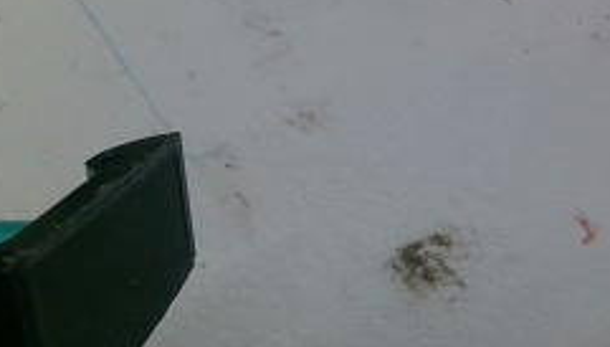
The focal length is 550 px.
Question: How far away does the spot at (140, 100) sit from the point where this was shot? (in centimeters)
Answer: 22.3 cm

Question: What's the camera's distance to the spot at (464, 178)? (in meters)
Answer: 0.188 m

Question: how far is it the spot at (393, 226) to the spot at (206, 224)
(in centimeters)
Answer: 6.0 cm

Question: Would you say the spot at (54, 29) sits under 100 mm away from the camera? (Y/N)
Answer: N

